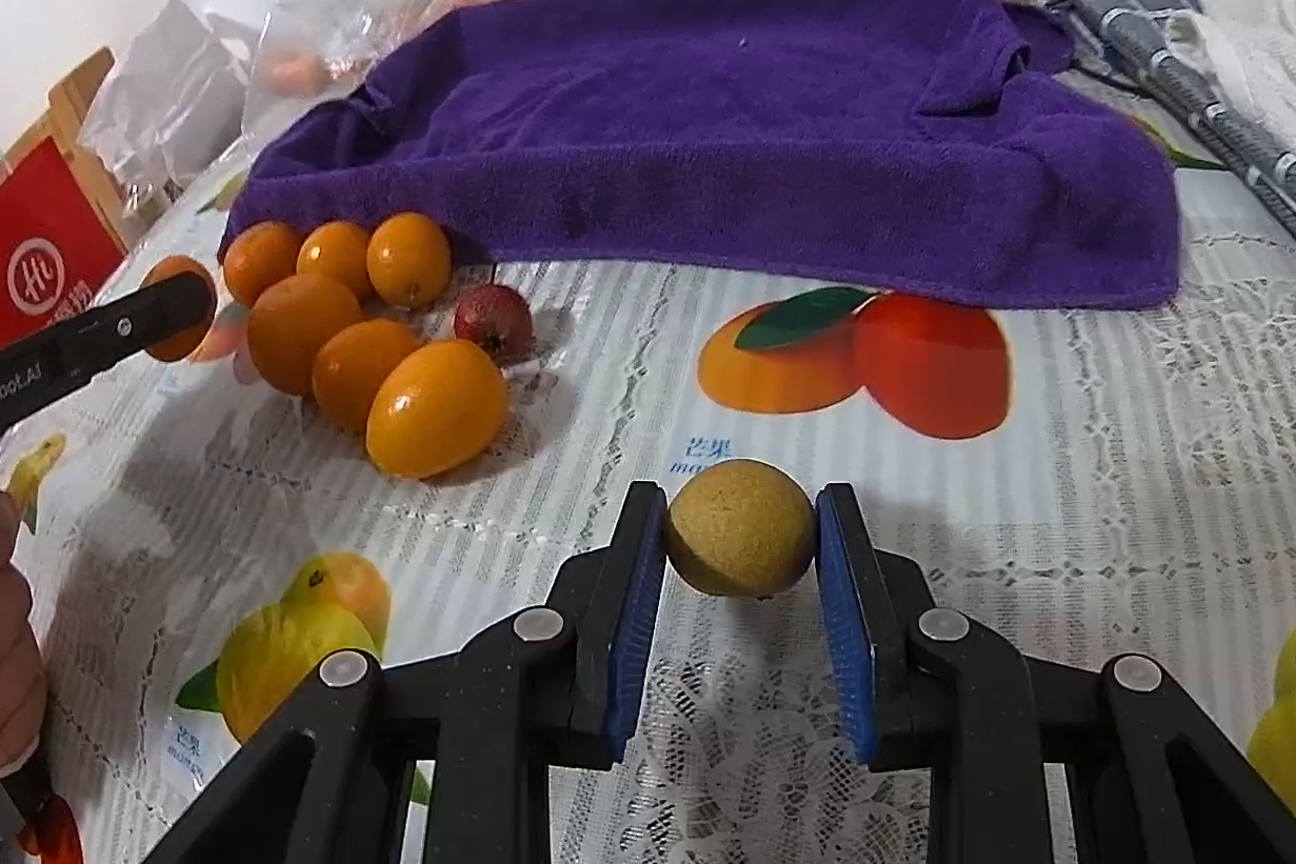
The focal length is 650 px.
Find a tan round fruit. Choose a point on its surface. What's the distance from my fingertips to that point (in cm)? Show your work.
Where the fingertips would meet: pixel (745, 516), depth ~ 12.9 cm
Tan round fruit: pixel (741, 525), depth ~ 10.5 cm
Forward = object depth - fingertip depth = 10.5 - 12.9 = -2.4 cm
Right of the fingertips ~ -0.1 cm
Down from the fingertips ~ -0.5 cm
Distance = sqrt(forward**2 + right**2 + down**2) = sqrt((-2.4)**2 + (-0.1)**2 + (-0.5)**2) = 2.5 cm
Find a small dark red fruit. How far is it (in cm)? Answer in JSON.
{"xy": [491, 317], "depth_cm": 17.3}
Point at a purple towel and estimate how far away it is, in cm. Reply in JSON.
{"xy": [876, 145], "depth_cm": 17.3}
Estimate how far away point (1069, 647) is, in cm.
11.0
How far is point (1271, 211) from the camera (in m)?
0.192
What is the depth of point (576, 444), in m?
0.162
